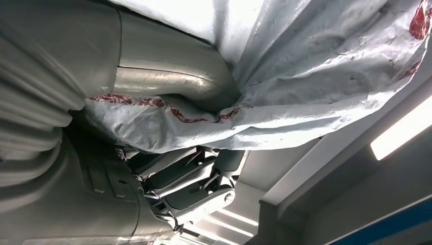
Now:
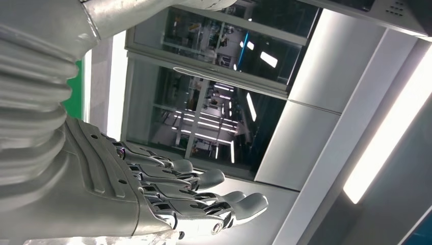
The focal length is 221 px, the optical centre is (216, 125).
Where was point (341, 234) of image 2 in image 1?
[351, 182]
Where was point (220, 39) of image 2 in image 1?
out of view
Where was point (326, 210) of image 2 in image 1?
[343, 159]
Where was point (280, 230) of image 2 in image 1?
[292, 168]
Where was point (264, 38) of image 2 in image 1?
out of view
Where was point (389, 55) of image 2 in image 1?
out of view
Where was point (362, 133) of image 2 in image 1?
[413, 90]
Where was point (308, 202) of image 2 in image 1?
[327, 149]
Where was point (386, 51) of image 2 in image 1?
out of view
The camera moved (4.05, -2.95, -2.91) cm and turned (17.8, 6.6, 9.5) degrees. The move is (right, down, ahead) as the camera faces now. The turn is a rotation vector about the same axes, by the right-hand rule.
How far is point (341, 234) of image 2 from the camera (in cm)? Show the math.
In image 1: (351, 182)
Lens distortion: small
Without the rotation = (351, 182) rotated by (-17.8, -6.6, -9.5) degrees = (345, 233)
Shift in x = 345 - 341 = 4 px, too small to triangulate
Estimated depth ≈ 297.0 cm
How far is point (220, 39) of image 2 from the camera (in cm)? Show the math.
In image 1: out of view, so can't triangulate
Estimated depth ≈ 281.7 cm
